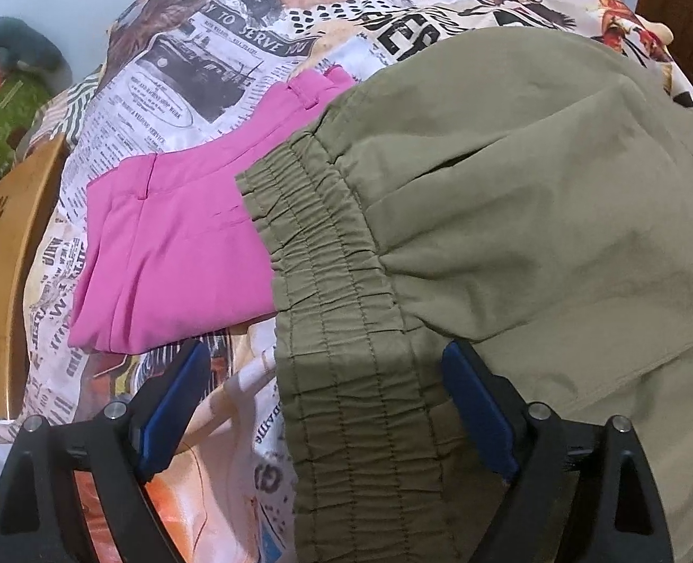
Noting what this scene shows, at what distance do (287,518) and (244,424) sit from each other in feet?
0.173

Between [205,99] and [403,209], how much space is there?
10.87 inches

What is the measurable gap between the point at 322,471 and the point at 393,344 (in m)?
0.051

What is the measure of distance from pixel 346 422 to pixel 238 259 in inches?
4.42

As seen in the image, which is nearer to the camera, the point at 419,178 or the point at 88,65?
the point at 419,178

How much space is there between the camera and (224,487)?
13.7 cm

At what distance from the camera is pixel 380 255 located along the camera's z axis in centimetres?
12.1

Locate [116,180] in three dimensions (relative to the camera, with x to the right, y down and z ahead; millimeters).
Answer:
(-202, -86, 225)

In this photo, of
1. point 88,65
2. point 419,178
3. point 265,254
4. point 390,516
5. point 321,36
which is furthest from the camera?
point 88,65

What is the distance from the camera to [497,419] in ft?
0.229

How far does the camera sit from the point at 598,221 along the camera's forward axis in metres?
0.089

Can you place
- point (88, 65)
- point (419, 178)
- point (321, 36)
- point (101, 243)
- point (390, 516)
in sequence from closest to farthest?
point (390, 516), point (419, 178), point (101, 243), point (321, 36), point (88, 65)

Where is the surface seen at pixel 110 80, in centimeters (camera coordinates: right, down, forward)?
(-30.6, -25.8, 27.8)

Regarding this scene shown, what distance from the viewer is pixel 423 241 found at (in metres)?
0.115

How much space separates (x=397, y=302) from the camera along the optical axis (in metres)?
0.113

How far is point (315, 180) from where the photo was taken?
0.460 ft

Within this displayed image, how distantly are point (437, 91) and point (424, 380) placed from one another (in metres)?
0.123

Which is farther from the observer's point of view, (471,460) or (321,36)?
(321,36)

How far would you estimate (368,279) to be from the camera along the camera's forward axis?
0.389 feet

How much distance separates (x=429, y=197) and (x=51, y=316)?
26.7cm

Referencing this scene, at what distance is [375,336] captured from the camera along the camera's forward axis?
0.109 m

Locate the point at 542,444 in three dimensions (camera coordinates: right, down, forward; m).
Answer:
(0.045, 0.037, 0.057)
